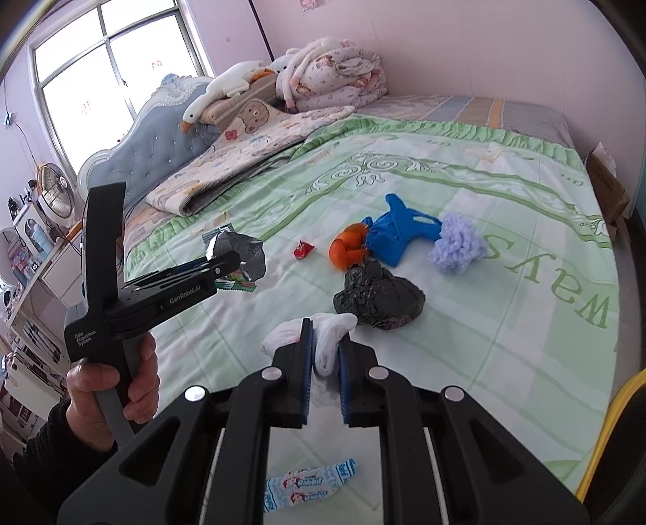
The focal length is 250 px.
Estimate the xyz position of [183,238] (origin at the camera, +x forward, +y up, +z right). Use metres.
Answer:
(0.529, 0.059, -0.343)

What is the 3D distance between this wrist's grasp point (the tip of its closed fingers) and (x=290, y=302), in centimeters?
17.2

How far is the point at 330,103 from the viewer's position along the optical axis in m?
1.227

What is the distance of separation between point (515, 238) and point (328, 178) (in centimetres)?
40.6

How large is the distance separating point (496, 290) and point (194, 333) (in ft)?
1.223

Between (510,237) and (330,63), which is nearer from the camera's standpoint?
(510,237)

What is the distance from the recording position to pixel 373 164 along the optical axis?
529 mm

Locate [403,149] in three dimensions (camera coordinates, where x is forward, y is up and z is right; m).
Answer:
(0.560, 0.285, 0.199)

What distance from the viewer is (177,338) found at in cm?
29.2

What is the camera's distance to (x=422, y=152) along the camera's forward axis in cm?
52.7

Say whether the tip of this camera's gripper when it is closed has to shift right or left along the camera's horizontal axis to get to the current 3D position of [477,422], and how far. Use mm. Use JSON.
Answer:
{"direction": "right", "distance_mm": 43}

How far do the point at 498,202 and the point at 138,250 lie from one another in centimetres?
87.5

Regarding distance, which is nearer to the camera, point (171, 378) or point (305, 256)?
point (171, 378)

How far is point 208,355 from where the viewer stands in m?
0.260

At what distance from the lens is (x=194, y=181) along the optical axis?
0.882 metres

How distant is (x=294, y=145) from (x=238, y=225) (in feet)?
1.553

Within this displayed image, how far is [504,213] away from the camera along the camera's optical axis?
294 mm

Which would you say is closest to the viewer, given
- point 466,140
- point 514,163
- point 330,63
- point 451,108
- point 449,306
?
point 449,306

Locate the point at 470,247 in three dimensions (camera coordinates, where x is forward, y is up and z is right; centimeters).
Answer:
(22.1, 1.5, 14.7)

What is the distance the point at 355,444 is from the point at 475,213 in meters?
0.332

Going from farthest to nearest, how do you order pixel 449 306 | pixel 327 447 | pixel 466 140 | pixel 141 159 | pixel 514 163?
pixel 141 159 → pixel 466 140 → pixel 514 163 → pixel 449 306 → pixel 327 447

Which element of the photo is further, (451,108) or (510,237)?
(451,108)

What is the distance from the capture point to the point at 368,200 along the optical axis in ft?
1.382

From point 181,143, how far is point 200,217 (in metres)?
1.412

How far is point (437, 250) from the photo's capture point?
250mm

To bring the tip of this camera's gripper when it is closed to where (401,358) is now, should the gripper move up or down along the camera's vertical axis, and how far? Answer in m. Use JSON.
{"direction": "down", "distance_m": 0.049}

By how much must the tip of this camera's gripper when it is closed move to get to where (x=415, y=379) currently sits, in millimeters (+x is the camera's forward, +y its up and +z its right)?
(54, -62, 75)
